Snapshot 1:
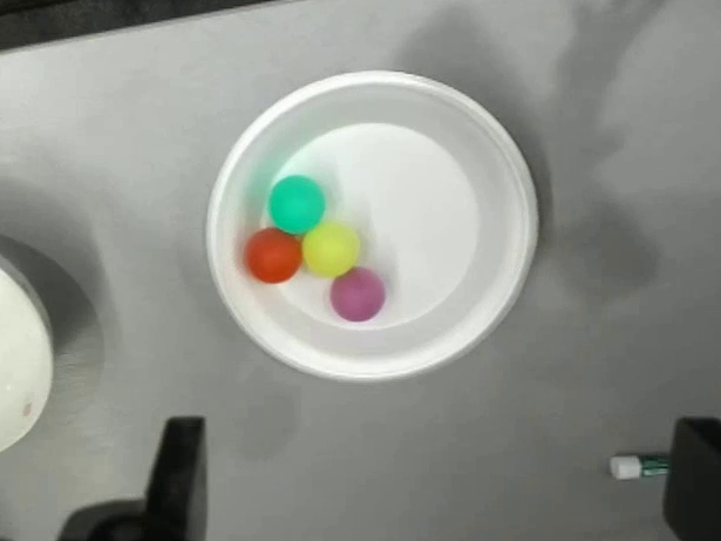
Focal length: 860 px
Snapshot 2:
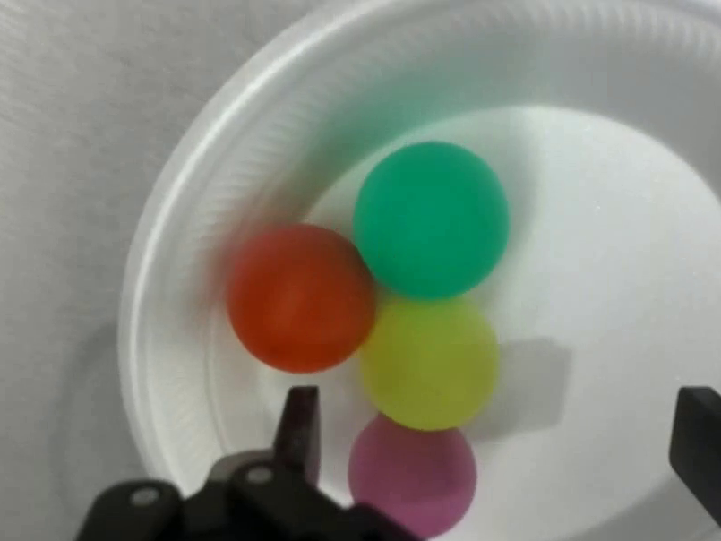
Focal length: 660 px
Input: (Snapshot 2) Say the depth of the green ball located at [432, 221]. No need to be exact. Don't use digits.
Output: Six inches.
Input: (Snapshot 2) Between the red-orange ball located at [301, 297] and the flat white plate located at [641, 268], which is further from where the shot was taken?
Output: The flat white plate.
